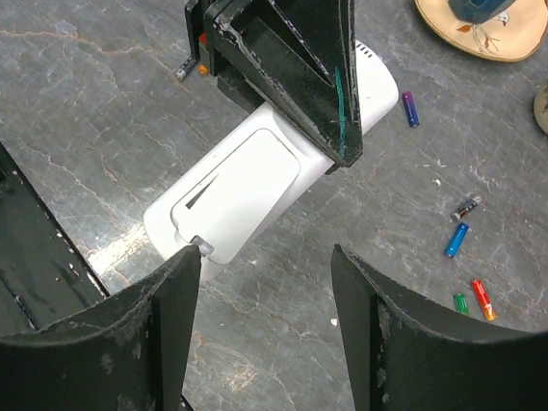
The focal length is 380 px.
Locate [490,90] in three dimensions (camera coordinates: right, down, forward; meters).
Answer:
(0.281, -0.149, 0.487)

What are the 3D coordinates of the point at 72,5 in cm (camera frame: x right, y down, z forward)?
(-22.4, -22.3, 41.3)

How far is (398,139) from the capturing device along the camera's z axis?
1.450 feet

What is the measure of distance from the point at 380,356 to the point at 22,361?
71 mm

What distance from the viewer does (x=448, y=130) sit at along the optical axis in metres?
0.46

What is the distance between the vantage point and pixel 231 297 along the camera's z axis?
36.0 centimetres

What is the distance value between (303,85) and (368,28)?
0.37 meters

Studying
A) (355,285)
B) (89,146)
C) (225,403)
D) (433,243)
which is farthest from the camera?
(433,243)

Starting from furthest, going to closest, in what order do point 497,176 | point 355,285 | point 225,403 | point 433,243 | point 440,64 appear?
point 440,64
point 497,176
point 433,243
point 225,403
point 355,285

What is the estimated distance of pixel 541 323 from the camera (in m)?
0.41

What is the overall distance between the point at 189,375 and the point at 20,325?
152mm

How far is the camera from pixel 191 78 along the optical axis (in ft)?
1.36

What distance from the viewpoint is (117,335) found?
0.225 ft

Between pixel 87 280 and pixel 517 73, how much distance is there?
1.900 ft

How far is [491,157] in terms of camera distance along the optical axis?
0.46 metres

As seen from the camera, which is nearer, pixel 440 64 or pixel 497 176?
pixel 497 176

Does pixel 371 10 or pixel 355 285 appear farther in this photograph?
pixel 371 10

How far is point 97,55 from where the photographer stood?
0.40 m

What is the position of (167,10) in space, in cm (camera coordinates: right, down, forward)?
(-12.4, -22.6, 43.3)

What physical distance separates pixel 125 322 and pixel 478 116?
0.51m

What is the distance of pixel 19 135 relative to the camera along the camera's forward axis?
36.4 cm

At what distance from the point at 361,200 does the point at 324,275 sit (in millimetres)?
94

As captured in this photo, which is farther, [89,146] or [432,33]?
[432,33]
